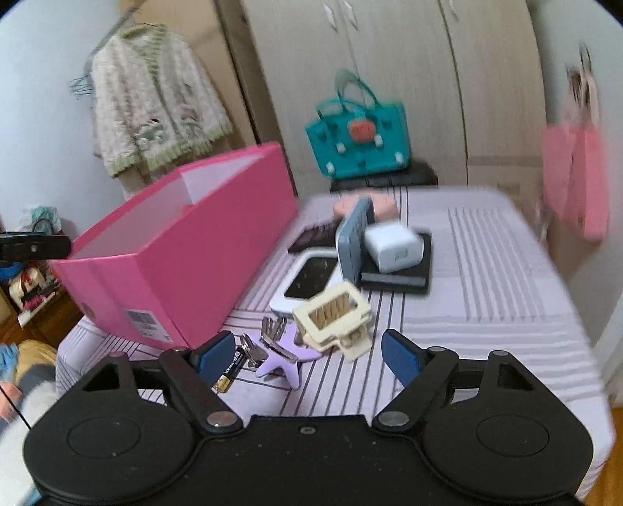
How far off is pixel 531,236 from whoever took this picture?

26.4 cm

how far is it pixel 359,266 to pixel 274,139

108.7 cm

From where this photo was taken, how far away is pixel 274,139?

117.1 cm

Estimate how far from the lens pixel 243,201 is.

31.1 cm

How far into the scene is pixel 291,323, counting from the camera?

25.3 cm

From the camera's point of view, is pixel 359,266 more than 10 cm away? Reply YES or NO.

YES

